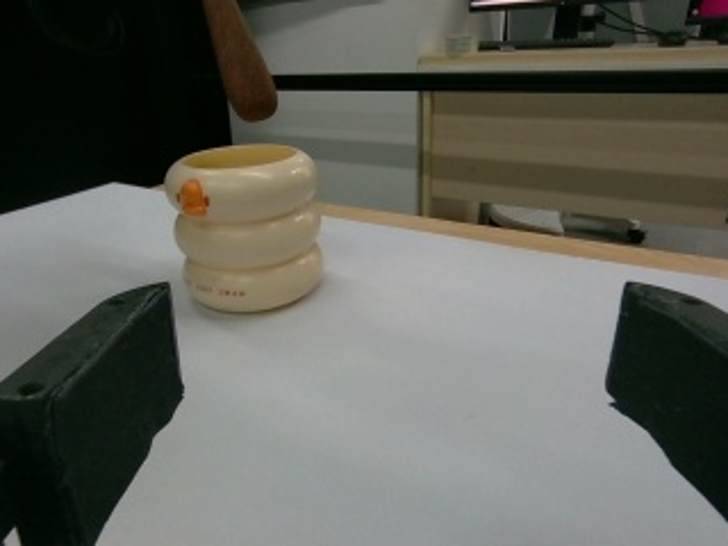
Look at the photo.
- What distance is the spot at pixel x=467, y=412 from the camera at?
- Maybe 24.3 centimetres.
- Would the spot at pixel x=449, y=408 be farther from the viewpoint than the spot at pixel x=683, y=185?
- no
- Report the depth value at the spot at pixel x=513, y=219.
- It's 193.5 centimetres away.
